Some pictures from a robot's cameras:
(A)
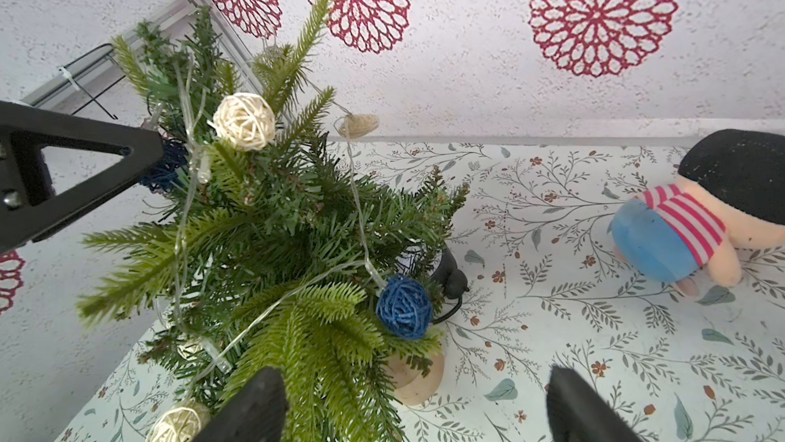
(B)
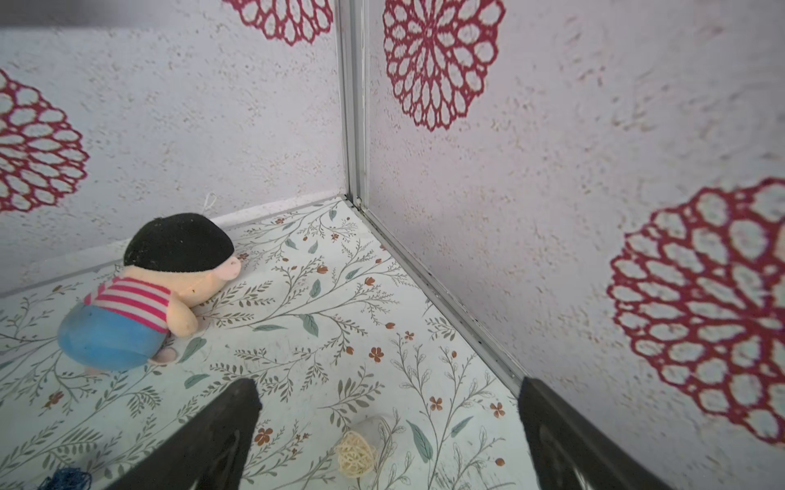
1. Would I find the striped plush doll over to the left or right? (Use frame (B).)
Left
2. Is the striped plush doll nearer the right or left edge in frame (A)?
Right
